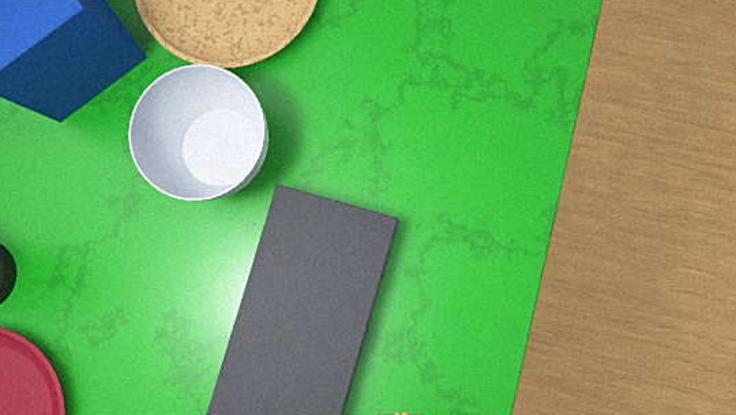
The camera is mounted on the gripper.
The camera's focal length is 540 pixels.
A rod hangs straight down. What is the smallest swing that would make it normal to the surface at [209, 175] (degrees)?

1°.

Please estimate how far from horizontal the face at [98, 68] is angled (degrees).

90°.

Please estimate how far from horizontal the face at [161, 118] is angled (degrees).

68°.

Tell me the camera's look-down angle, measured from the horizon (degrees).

80°.

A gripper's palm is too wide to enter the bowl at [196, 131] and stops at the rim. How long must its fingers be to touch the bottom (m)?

0.051 m.

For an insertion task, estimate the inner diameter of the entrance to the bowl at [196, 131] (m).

0.106 m.

